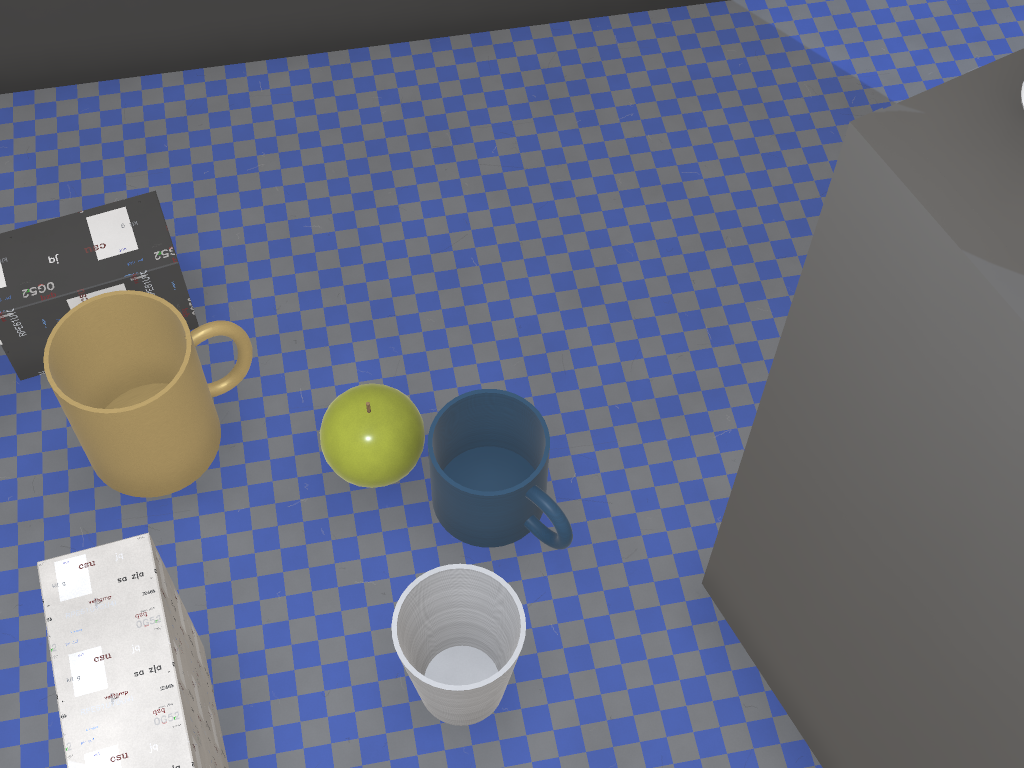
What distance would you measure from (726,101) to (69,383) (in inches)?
22.34

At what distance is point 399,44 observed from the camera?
3.884 feet

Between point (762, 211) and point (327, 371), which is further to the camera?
point (762, 211)

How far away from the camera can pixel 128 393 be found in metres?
1.000

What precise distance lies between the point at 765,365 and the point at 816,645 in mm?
276

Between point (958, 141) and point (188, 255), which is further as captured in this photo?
point (188, 255)

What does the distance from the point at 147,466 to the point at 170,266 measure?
0.140 metres

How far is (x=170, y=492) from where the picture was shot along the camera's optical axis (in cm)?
96.2

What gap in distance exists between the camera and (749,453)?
77.3cm

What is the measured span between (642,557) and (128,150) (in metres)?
0.524

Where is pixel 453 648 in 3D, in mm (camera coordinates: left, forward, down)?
(37, 905, 169)

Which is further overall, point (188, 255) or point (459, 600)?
point (188, 255)

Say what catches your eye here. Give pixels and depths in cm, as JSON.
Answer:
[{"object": "box", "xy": [82, 271], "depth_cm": 96.0}]

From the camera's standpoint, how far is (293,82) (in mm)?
1160

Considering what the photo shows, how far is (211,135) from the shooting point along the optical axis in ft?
3.706

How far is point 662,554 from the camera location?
945mm

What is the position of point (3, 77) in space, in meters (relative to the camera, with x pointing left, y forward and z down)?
(0.415, 1.154, -0.250)

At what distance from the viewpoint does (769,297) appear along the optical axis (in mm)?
1055
